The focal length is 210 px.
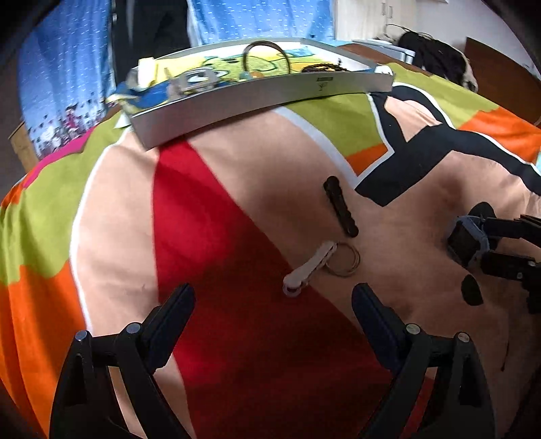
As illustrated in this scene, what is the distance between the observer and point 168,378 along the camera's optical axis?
0.300ft

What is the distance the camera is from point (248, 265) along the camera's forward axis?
0.148 m

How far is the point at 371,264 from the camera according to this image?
148mm

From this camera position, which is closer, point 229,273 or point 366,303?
point 366,303

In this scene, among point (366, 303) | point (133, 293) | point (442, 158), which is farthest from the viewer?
point (442, 158)

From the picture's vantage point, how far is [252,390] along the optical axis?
3.50 inches

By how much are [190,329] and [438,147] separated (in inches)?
13.39

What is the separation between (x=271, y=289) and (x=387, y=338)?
0.088 meters

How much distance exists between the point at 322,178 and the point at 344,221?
45mm

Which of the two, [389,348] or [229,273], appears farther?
[229,273]

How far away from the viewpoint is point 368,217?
0.170 metres

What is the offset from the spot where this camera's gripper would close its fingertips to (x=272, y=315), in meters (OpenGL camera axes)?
(0.001, -0.023, 0.003)

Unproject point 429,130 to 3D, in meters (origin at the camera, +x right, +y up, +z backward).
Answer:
(0.232, 0.143, -0.213)

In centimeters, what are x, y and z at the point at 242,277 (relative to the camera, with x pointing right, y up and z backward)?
(-2.1, -3.5, -14.2)

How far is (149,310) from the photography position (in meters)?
0.113

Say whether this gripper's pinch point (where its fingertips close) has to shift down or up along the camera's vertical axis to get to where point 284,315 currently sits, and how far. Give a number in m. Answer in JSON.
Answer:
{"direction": "down", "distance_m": 0.023}

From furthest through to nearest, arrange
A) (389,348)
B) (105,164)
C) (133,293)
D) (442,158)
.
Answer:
1. (442,158)
2. (105,164)
3. (133,293)
4. (389,348)

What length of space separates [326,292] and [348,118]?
0.585 feet

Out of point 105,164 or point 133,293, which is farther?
point 105,164

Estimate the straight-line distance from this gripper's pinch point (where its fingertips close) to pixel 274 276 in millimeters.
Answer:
15

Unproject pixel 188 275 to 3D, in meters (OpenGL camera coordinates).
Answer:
(-0.058, -0.033, -0.135)

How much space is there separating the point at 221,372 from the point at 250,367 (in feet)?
0.060

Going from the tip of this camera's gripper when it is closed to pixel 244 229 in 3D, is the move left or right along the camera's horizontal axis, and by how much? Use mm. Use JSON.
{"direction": "left", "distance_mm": 21}

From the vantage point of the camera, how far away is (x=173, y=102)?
116mm

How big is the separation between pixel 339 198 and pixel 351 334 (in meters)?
0.115

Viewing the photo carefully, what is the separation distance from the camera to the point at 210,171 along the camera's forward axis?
168mm

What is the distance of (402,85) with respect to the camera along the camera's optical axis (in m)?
0.260
